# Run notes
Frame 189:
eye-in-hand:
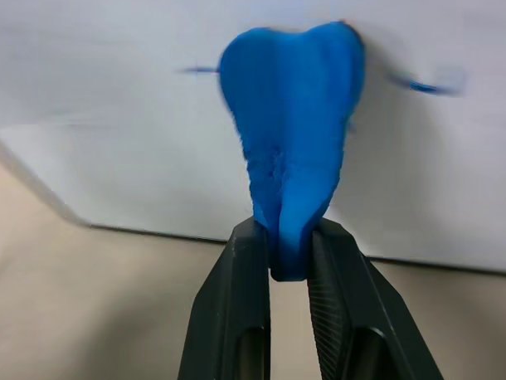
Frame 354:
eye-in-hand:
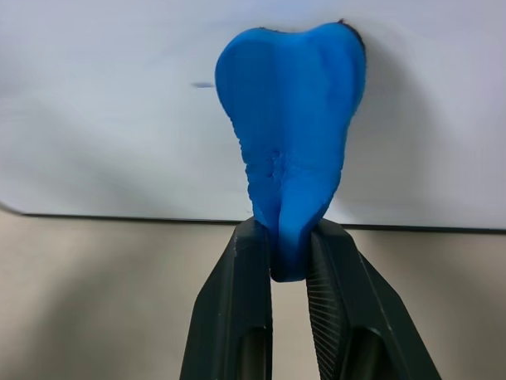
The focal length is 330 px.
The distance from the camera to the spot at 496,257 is 13.4 cm.
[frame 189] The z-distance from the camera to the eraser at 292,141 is 8.3 cm.
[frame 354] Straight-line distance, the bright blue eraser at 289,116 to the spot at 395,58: 3.0 cm.
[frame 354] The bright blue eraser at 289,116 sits 8.0 cm from the camera.
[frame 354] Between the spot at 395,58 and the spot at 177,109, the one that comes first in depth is the spot at 395,58.
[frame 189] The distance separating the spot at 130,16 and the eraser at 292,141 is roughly 5.6 cm.
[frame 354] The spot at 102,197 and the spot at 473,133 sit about 15.7 cm from each other.
